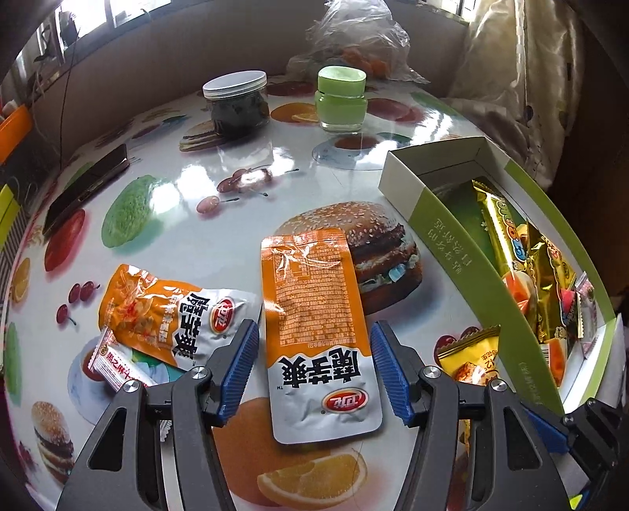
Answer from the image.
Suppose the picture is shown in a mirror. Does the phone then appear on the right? yes
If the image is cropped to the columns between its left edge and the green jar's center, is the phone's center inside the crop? yes
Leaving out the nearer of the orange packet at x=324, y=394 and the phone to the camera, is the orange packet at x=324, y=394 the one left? no
